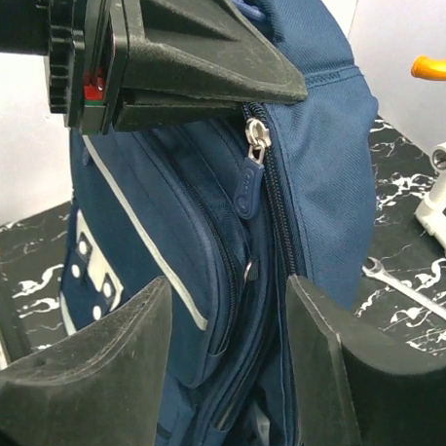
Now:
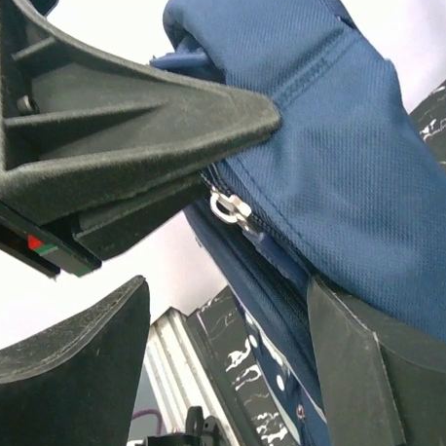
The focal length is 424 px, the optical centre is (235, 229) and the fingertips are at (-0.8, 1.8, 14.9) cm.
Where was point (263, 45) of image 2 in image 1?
[310, 38]
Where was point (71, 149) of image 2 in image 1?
[171, 39]
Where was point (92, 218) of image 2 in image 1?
[148, 98]
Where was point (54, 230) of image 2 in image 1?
[120, 94]
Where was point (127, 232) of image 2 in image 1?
[157, 118]
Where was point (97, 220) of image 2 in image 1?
[150, 101]
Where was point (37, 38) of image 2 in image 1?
out of view
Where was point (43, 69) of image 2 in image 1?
out of view
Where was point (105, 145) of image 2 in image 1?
[196, 50]
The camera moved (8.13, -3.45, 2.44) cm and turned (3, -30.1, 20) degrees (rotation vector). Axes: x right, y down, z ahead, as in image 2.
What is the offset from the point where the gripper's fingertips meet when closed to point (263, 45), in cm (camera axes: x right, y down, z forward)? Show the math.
Match in image 1: (310, 38)
Lens distortion: small
Without the rotation = (310, 38) rotated by (-3, 30.1, -20) degrees = (488, -34)
Shift in x = 488 − 263 = 225 px
Pixels from centre = 488 − 235 = 253 px
Depth = (focal length × move right − pixels from centre × move ahead) ÷ shift = (424 × 8.13 − 253 × 2.44) ÷ 225 = (3447.12 − 617.32) ÷ 225 = 2829.8 ÷ 225 = 12.6 cm
Right of the camera = (x − centre x) × depth ÷ focal length = (263 − 235) × 12.6 ÷ 424 = 0.8 cm
Down from the camera = (y − centre y) × depth ÷ focal length = (45 − 229) × 12.6 ÷ 424 = -5.5 cm
Offset = (right, down, depth) − fingertips = (0.8, -5.5, 12.6) − (-0.8, 1.8, 14.9) = (1.6, -7.3, -2.3) cm
Between the fingers? no
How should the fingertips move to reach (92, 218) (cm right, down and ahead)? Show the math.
Match in image 1: (148, 98)
Lens distortion: small
Without the rotation = (148, 98) rotated by (-3, 30.1, -20) degrees = (335, 119)
Shift in x = 335 − 92 = 243 px
Pixels from centre = 335 − 235 = 100 px
Depth = (focal length × move right − pixels from centre × move ahead) ÷ shift = (424 × 8.13 − 100 × 2.44) ÷ 243 = (3447.12 − 244) ÷ 243 = 3203.12 ÷ 243 = 13.2 cm
Right of the camera = (x − centre x) × depth ÷ focal length = (92 − 235) × 13.2 ÷ 424 = -4.5 cm
Down from the camera = (y − centre y) × depth ÷ focal length = (218 − 229) × 13.2 ÷ 424 = -0.3 cm
Offset = (right, down, depth) − fingertips = (-4.5, -0.3, 13.2) − (-0.8, 1.8, 14.9) = (-3.7, -2.1, -1.7) cm
Between the fingers? no
